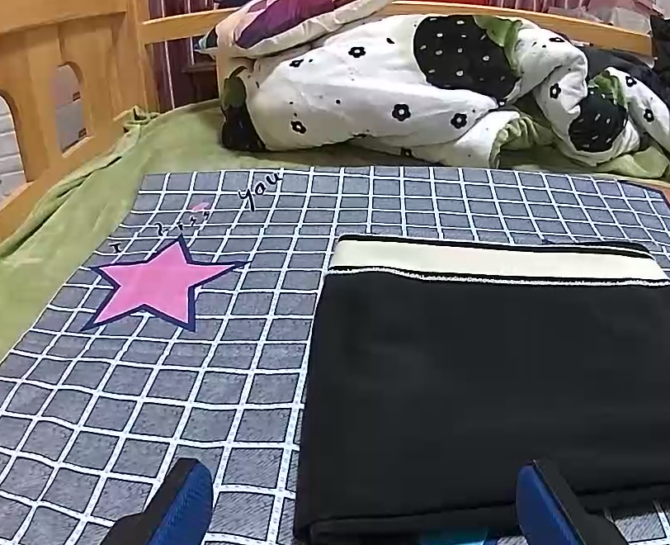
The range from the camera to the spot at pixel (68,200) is 0.73m.
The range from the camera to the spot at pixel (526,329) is 0.37m.
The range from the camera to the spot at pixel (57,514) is 0.27m.
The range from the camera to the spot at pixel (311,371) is 0.37m.
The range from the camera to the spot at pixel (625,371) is 0.33m.
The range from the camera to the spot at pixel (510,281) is 0.41m.
